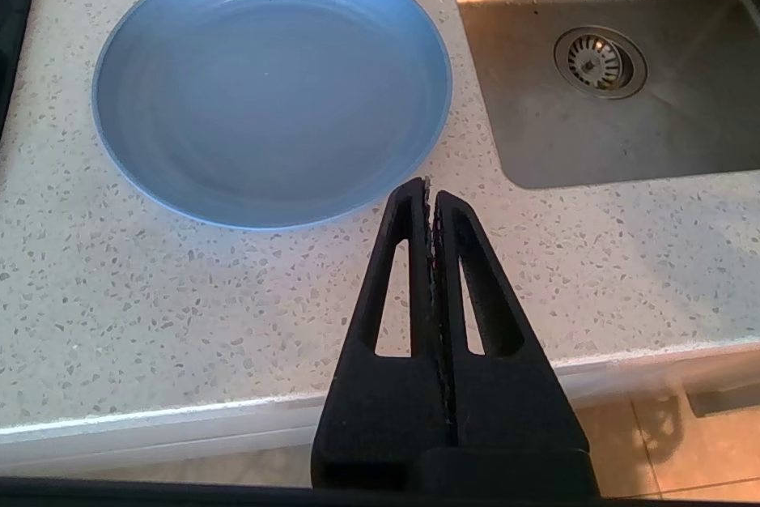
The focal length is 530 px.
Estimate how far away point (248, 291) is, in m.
0.255
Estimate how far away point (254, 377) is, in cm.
23.8
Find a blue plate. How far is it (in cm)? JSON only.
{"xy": [272, 85], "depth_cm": 31.0}
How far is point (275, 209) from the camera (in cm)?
26.4
